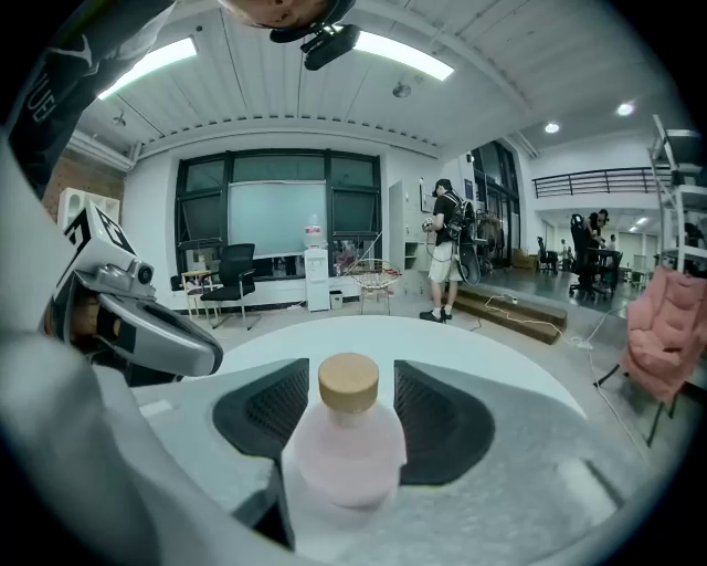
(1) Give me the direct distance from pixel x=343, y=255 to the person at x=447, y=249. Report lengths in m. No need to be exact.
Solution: ~1.7 m
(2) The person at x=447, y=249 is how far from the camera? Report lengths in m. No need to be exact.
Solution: ~1.6 m
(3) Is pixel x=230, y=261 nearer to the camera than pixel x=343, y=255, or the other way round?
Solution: pixel x=230, y=261
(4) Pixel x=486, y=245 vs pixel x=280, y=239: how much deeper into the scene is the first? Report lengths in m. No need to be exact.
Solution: ~0.5 m
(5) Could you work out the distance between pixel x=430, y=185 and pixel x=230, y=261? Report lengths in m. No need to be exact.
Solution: ~3.1 m
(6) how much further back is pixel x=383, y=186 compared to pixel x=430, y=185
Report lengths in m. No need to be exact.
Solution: ~0.4 m
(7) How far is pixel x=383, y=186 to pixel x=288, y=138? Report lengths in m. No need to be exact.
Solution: ~1.7 m
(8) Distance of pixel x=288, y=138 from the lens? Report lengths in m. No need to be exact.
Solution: ~2.1 m
